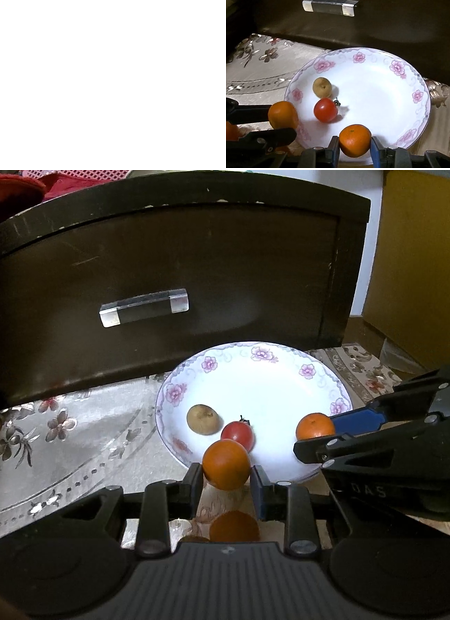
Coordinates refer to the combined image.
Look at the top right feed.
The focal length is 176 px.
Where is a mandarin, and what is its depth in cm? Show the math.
Position in the image: (355, 141)
Opposite edges: (355, 124), (355, 157)
Size in pixels = 157 - 124 = 33 px
Real size ≈ 2.7 cm
Depth = focal length × real size / size in pixels = 176 × 2.7 / 33 = 14.4 cm
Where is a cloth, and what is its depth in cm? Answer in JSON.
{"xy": [259, 73], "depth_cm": 28.3}
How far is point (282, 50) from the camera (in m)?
0.32
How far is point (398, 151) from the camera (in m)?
0.10
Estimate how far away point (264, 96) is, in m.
0.25
